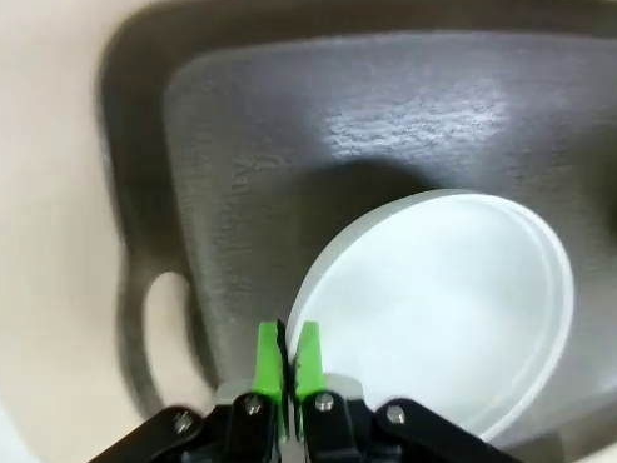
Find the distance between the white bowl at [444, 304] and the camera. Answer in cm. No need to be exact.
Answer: 18cm.
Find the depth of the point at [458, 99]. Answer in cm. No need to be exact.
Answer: 17cm, roughly.
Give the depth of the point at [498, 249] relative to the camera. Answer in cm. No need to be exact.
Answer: It's roughly 17cm from the lens.
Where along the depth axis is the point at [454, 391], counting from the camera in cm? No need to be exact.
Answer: 19cm from the camera.
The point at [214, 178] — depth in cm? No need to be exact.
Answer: It's roughly 18cm from the lens.
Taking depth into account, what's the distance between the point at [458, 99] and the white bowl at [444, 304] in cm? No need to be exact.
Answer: About 8cm, straight-line.
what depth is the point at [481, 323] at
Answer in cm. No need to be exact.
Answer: It's 18cm away.
